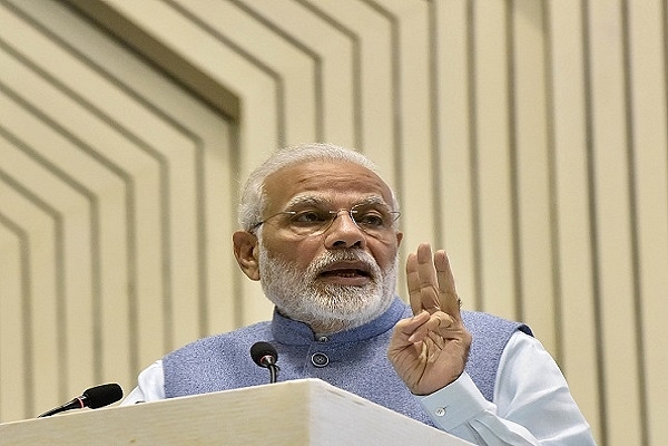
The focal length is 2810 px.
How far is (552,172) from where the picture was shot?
824 cm

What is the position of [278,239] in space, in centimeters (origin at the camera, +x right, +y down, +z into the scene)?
(-13, 4, 673)

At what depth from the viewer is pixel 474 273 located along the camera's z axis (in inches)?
328

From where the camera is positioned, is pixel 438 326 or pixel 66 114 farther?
pixel 66 114

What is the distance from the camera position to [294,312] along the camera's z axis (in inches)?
261

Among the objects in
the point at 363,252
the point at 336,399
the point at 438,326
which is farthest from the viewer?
the point at 363,252

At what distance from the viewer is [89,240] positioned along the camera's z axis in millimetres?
8988

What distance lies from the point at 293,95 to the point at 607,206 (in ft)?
3.89

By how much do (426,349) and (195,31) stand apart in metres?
3.71

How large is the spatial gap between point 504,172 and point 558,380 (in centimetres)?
249

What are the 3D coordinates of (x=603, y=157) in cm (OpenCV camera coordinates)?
(78, -19, 811)

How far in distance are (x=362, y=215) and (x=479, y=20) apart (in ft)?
6.87

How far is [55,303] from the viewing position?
8928mm

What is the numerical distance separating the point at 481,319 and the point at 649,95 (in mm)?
1877

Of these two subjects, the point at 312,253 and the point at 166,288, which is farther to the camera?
the point at 166,288

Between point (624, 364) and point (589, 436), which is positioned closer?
point (589, 436)

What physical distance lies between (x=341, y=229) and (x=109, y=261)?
2.61 meters

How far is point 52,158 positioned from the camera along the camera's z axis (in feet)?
29.7

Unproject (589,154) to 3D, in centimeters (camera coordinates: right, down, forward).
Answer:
(74, -20, 817)

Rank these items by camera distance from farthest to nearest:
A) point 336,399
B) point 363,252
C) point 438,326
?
point 363,252
point 438,326
point 336,399

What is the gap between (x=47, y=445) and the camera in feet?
13.1

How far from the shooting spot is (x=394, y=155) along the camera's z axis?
8.54 metres

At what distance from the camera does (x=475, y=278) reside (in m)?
8.32
